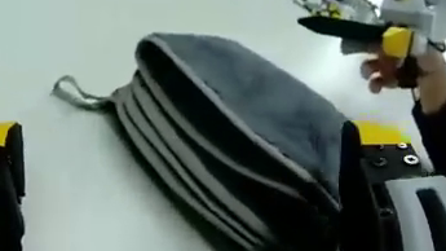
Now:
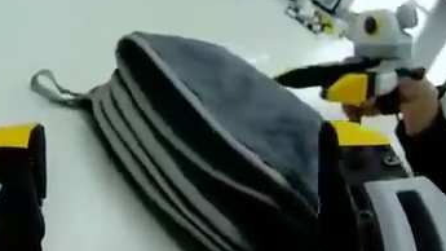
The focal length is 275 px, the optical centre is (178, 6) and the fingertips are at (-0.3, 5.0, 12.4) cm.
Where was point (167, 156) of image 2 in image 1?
[192, 154]
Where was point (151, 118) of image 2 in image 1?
[174, 117]
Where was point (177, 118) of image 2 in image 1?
[199, 116]
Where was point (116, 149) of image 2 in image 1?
[142, 149]
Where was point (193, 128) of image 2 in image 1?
[215, 125]
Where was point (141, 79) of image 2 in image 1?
[162, 79]
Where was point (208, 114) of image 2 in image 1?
[229, 111]
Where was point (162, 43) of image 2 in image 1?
[179, 42]
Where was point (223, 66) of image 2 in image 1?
[239, 62]
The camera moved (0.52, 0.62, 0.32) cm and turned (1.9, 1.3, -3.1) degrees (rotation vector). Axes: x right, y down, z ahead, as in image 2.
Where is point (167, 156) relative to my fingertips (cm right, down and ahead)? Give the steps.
Same point in image 1: (192, 154)
Lens distortion: too large to triangulate
Depth ≈ 12.9 cm
Right of the camera ≈ -0.6 cm
Down from the camera ≈ 7.9 cm
From the fingertips = (right, down, depth) − fingertips = (-0.6, 7.9, 12.9) − (-0.3, 5.0, 12.4) = (-0.3, 2.9, 0.5) cm
If I closed now, would that point be between the fingertips? no
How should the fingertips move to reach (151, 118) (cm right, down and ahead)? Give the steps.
Same point in image 1: (174, 117)
Lens distortion: small
Without the rotation = (174, 117) rotated by (-1.9, -1.3, 3.1) degrees = (161, 127)
Shift in x = 161 − 151 = 10 px
Pixels from centre = 161 − 178 = -17 px
Depth = (focal length × move right − pixels from centre × move ahead) ÷ shift = (275 × 0.52 − (-17) × 0.32) ÷ 10 = (143 − (-5.44)) ÷ 10 = 148.44 ÷ 10 = 14.8 cm
Right of the camera ≈ -1.5 cm
Down from the camera ≈ 6.4 cm
From the fingertips = (right, down, depth) − fingertips = (-1.5, 6.4, 14.8) − (-0.3, 5.0, 12.4) = (-1.2, 1.4, 2.4) cm
If I closed now, would that point be between the fingertips? no
